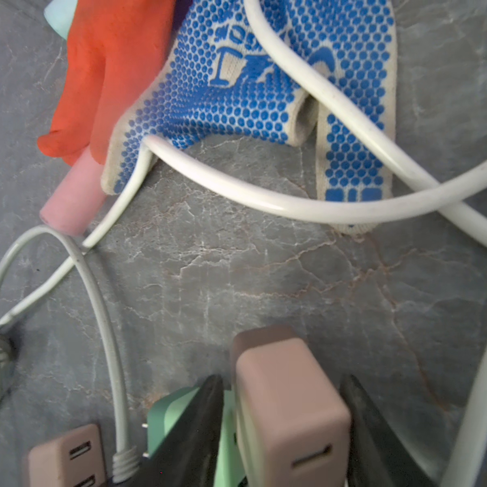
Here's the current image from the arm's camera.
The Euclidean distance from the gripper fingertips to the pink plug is 16.2 cm.
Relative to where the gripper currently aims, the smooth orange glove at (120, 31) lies 8.3 cm left and 11.2 cm up.
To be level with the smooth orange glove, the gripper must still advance 11.5 cm.
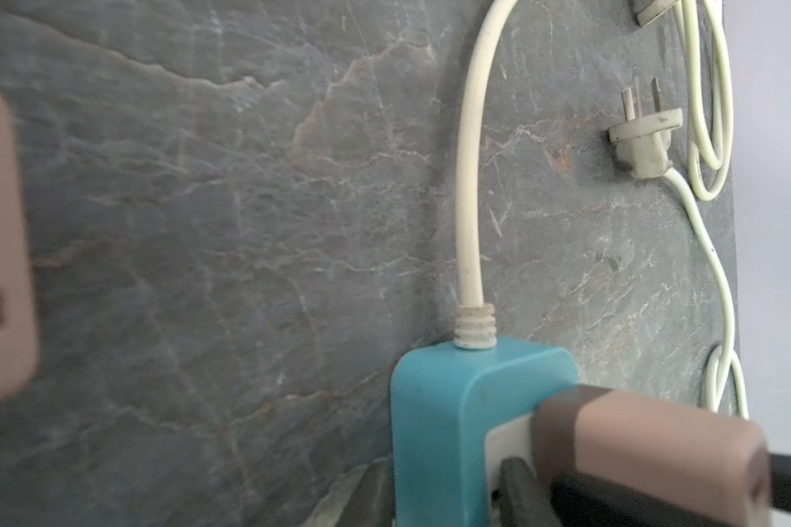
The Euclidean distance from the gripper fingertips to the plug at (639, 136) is 17.3 cm.
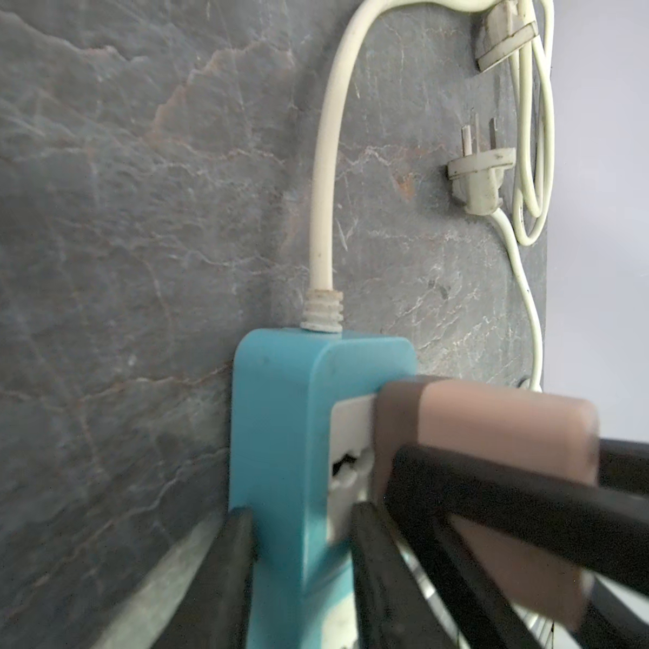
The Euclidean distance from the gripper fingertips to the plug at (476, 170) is 18.0 cm.
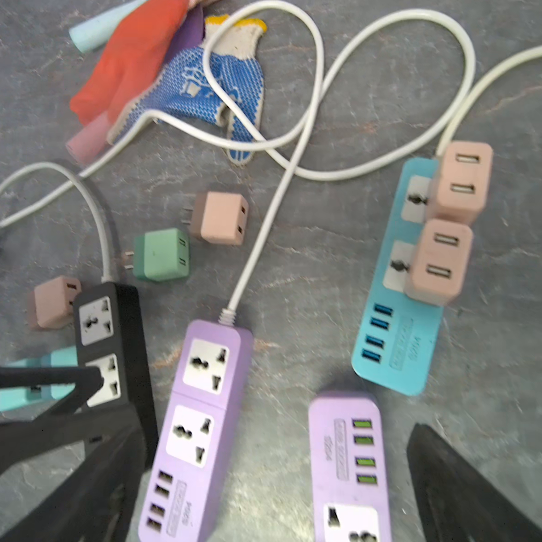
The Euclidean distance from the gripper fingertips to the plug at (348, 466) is 14.3 cm.
